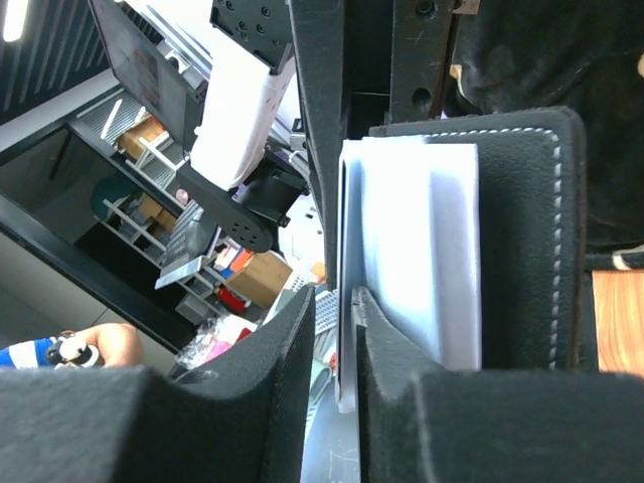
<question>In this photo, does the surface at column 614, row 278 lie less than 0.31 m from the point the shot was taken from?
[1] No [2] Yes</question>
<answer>1</answer>
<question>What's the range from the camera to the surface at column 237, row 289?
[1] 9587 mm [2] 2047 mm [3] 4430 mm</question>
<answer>3</answer>
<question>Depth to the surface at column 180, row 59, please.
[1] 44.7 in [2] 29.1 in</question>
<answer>2</answer>
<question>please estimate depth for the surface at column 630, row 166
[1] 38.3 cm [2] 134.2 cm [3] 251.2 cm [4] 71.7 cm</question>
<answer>1</answer>
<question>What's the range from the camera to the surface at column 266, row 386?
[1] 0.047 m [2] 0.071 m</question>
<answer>2</answer>
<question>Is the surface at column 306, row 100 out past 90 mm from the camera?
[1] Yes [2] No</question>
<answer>1</answer>
